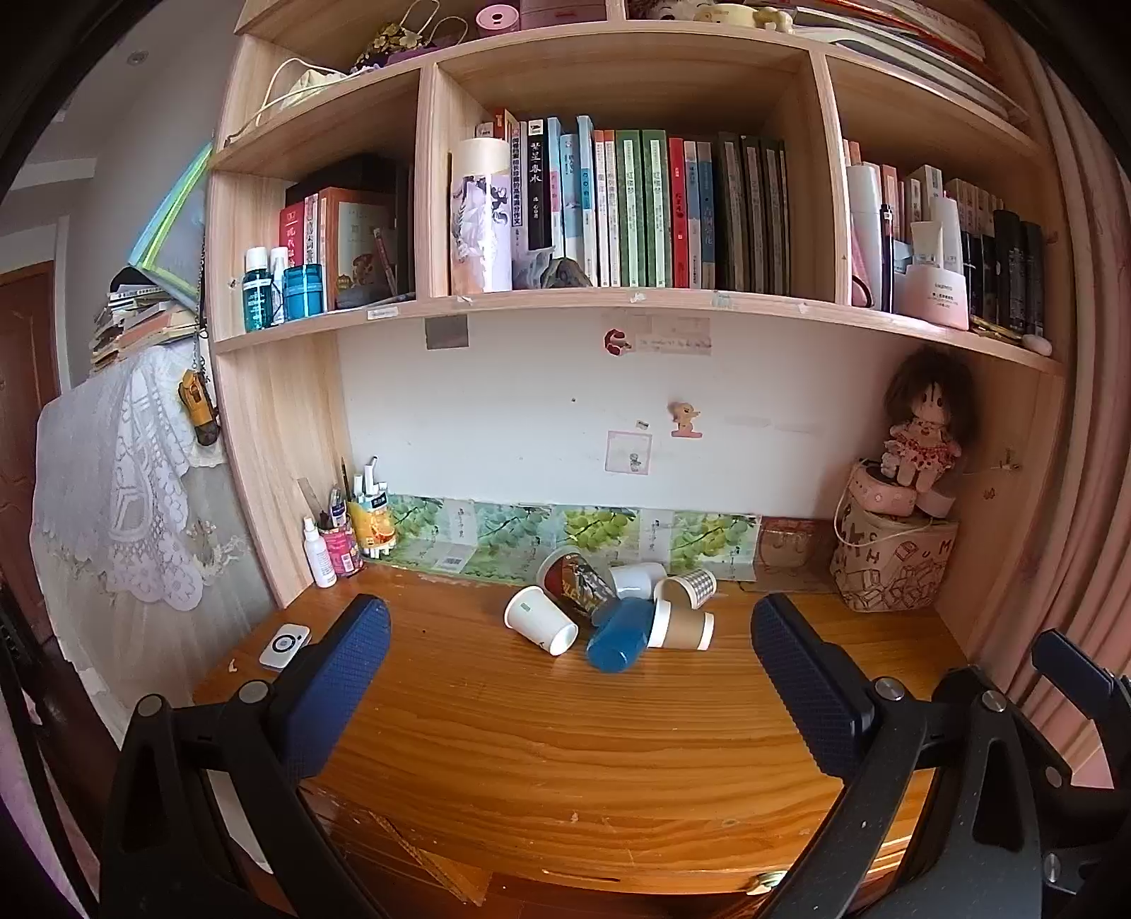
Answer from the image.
1. Listing them left to right as the camera sees them, which should I name first, the doll at x=932, y=410 or the small white cup at x=531, y=613?
The small white cup.
2. Taking image rows numbered from the bottom, is the row of the small white cup at x=531, y=613 minus the row of the doll at x=932, y=410 negative or positive?
Negative.
3. If a gripper meant to grasp the leftmost of the small white cup at x=531, y=613 or the doll at x=932, y=410 in the image slipped onto the other one, which did it end up grasping?
The doll.
